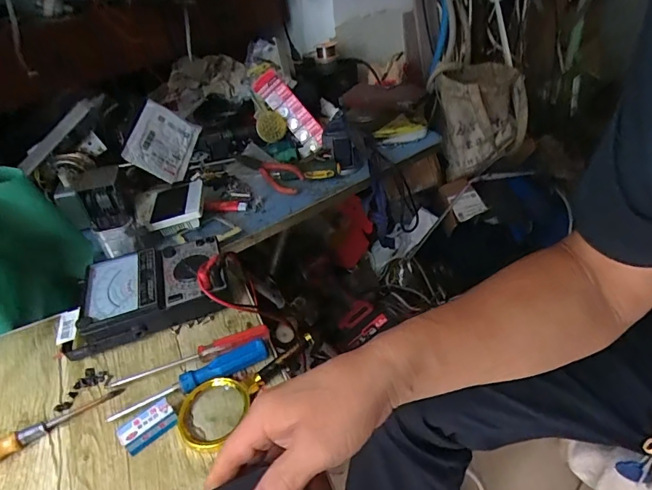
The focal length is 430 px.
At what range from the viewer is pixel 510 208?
3.806ft

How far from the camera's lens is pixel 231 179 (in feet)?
2.550

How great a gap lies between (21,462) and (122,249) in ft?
0.911

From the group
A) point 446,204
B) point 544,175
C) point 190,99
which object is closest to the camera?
point 190,99

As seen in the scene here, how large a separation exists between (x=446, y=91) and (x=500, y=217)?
1.192 feet

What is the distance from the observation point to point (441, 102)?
1050 mm

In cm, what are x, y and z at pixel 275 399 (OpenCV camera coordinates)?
(-3.5, 10.7, 29.7)

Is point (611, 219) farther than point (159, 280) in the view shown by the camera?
No

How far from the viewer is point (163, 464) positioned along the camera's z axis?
1.247ft

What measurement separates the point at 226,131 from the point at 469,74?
2.099 feet

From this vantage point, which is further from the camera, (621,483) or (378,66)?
(378,66)

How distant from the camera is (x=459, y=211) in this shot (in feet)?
3.517

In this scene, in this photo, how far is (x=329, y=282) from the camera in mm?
955

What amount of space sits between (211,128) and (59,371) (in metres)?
0.533

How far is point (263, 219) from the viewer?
0.683 metres

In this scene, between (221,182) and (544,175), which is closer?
(221,182)

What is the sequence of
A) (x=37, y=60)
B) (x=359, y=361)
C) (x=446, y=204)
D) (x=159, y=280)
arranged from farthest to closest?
(x=446, y=204)
(x=37, y=60)
(x=159, y=280)
(x=359, y=361)

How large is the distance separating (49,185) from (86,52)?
347 millimetres

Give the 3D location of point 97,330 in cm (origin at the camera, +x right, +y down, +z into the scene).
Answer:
(-24.8, 9.3, 46.3)

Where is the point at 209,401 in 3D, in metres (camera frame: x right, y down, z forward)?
(-0.114, 0.153, 0.418)

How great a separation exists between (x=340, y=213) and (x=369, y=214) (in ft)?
0.736

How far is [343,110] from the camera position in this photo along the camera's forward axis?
93.0 centimetres

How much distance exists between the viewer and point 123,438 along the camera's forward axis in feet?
1.257
